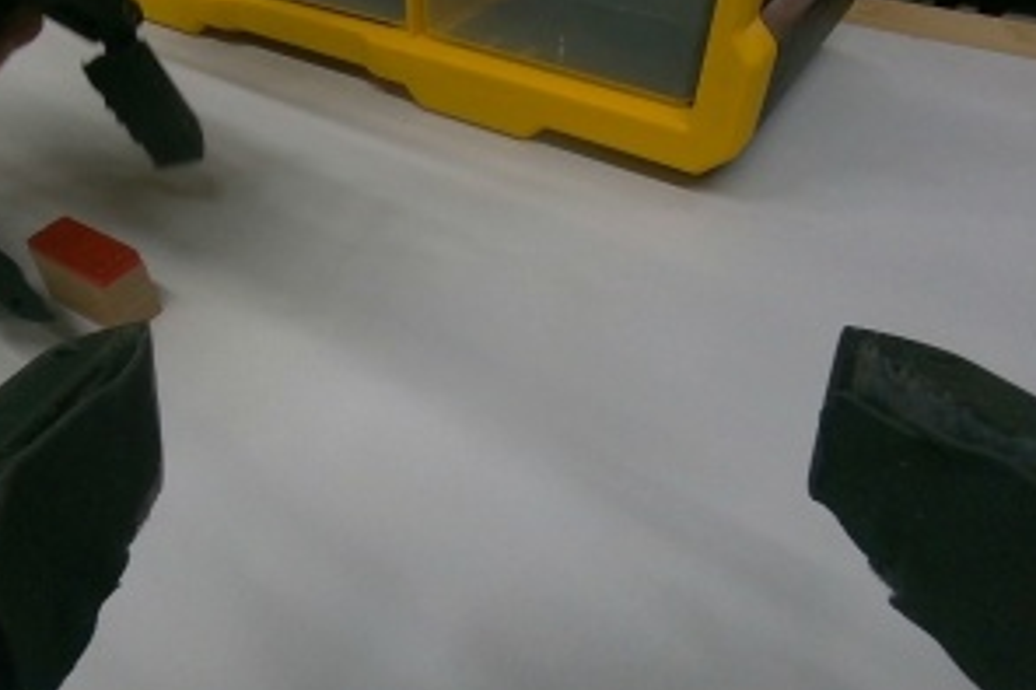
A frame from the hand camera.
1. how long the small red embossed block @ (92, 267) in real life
4.2 cm
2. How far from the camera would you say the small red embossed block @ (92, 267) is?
21.5 cm
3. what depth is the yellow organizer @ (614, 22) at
25.5 cm
